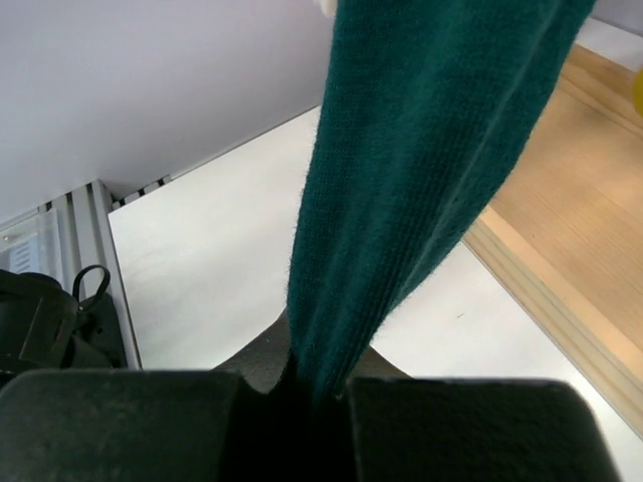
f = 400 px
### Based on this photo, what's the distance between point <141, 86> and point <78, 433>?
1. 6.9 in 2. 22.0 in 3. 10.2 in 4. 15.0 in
2

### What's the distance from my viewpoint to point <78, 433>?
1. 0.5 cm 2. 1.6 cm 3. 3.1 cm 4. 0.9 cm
3

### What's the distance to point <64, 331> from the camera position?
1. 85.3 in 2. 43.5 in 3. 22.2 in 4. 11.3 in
4

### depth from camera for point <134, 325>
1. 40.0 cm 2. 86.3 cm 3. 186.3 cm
1

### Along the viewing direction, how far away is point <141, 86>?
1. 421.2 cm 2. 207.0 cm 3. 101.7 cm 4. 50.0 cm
4

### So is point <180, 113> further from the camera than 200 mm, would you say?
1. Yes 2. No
1

